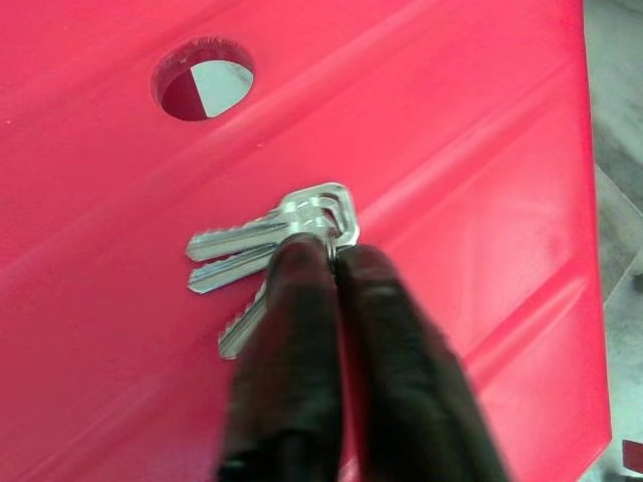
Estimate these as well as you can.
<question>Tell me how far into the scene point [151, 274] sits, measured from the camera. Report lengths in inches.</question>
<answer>4.4</answer>
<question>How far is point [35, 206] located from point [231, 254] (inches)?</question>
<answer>2.2</answer>
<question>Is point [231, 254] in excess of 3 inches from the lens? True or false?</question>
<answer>True.</answer>
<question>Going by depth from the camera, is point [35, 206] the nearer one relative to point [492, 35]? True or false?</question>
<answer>True.</answer>
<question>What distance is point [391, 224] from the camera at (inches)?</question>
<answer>4.8</answer>
